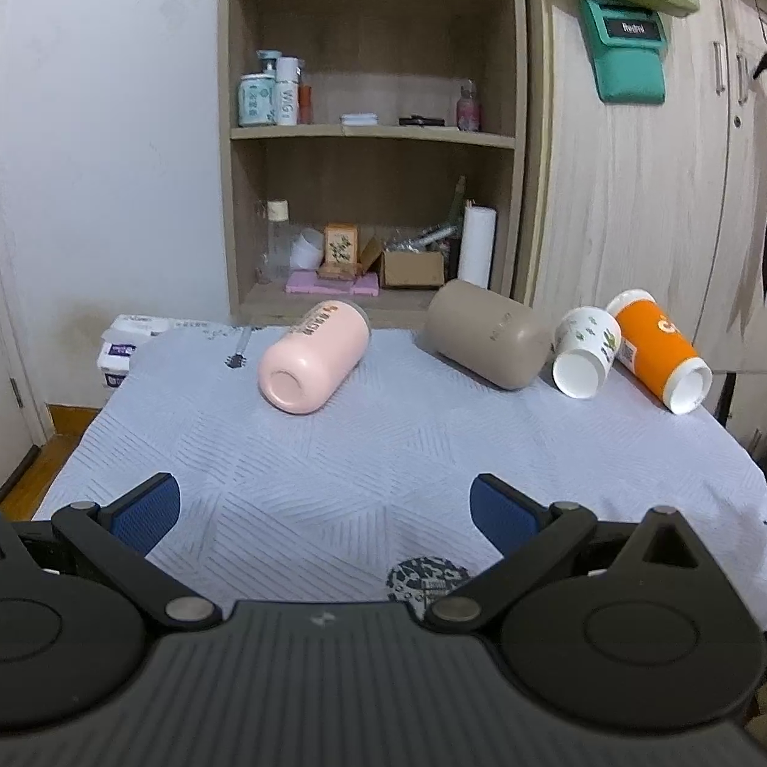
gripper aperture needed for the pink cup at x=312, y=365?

5.9 centimetres

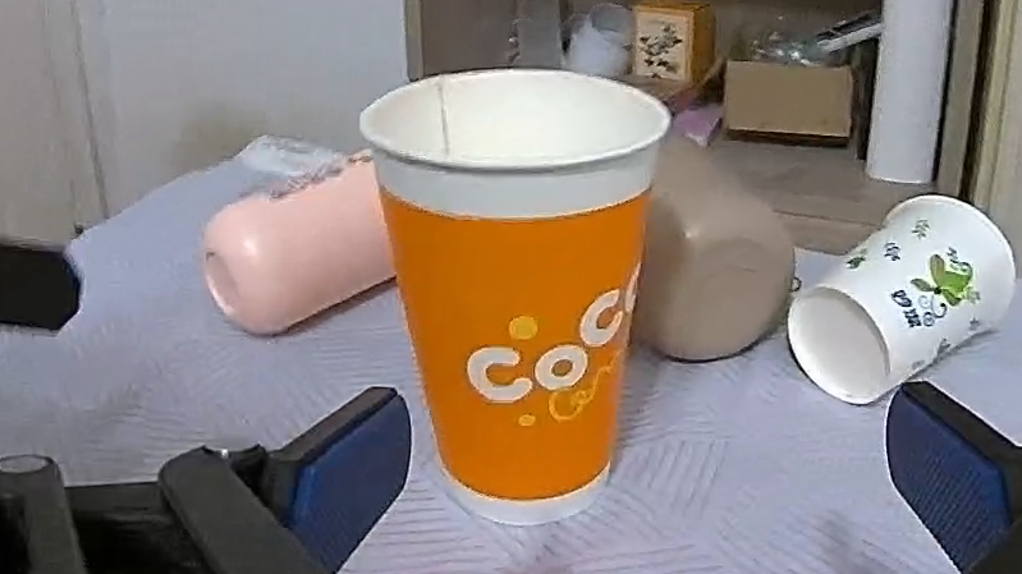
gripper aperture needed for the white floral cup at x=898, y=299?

5.7 centimetres

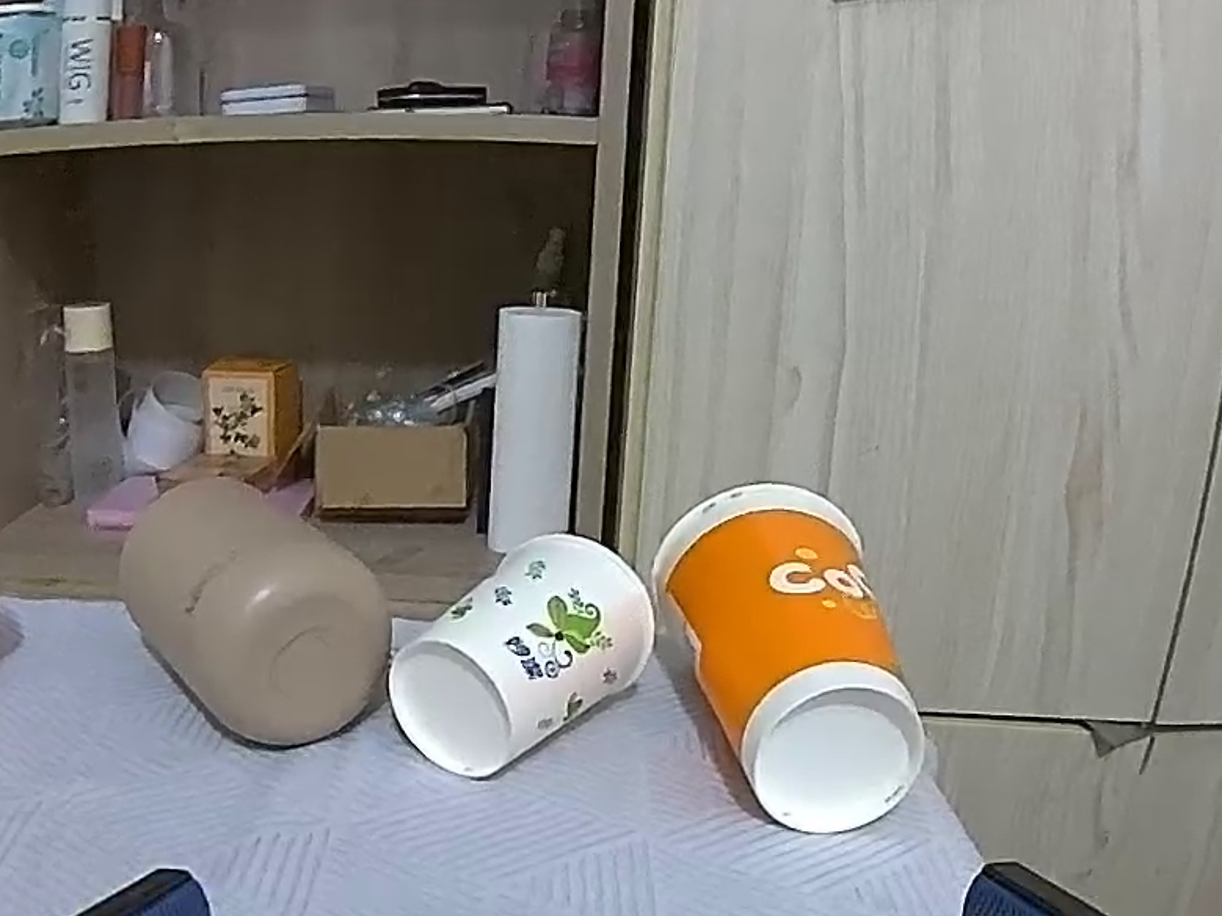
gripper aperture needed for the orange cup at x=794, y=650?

6.9 centimetres

